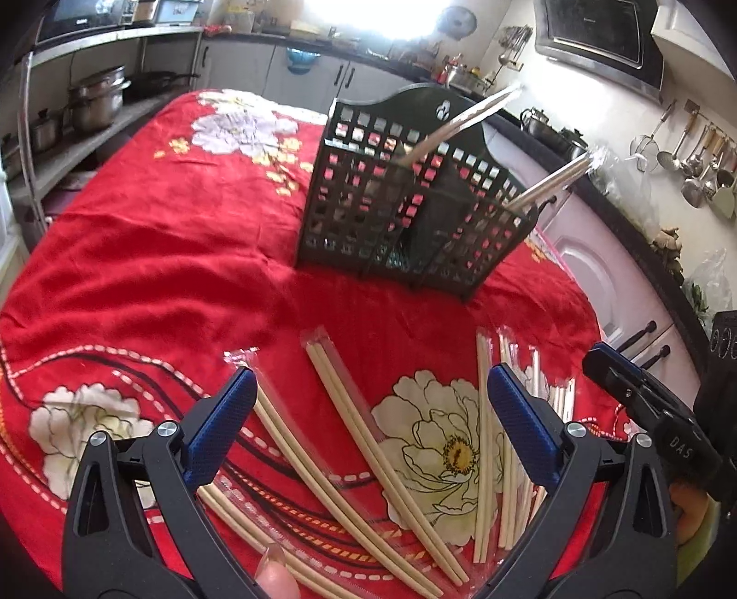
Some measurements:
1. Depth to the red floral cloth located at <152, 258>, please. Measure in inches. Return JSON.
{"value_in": 6.5}
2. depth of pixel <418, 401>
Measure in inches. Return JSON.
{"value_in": 6.9}
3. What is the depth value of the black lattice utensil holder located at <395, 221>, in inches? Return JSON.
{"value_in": 7.9}
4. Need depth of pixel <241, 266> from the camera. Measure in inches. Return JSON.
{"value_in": 7.3}
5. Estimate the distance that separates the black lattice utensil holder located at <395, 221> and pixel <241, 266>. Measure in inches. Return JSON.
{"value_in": 4.5}
